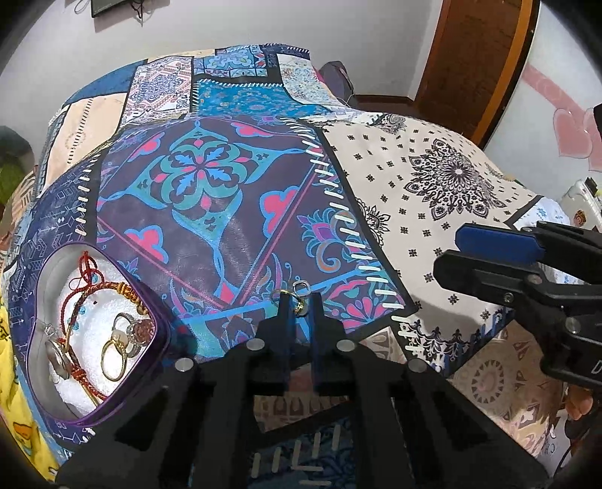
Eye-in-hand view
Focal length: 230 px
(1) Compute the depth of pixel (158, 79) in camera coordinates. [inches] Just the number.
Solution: 14.8
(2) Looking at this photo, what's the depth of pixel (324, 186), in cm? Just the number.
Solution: 16.8
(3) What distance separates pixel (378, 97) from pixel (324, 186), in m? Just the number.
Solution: 1.957
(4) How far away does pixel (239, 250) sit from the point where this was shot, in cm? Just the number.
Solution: 13.6
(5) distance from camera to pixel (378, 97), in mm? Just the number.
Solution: 1598
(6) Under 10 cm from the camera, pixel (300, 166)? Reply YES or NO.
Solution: NO
